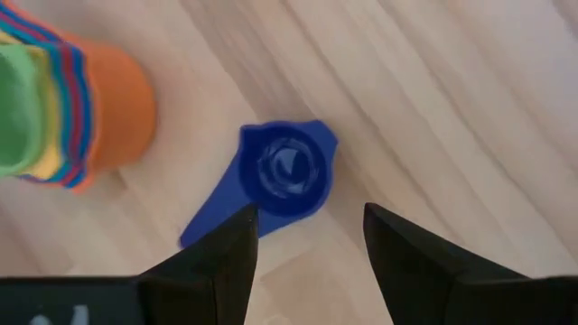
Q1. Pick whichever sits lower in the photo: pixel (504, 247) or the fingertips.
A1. pixel (504, 247)

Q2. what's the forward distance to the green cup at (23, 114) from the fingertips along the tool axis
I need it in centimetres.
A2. 3.6

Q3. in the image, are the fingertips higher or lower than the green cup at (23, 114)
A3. lower

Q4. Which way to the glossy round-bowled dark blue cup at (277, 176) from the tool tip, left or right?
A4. left

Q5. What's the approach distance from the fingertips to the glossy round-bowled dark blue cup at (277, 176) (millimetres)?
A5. 58

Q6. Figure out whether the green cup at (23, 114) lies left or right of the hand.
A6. left

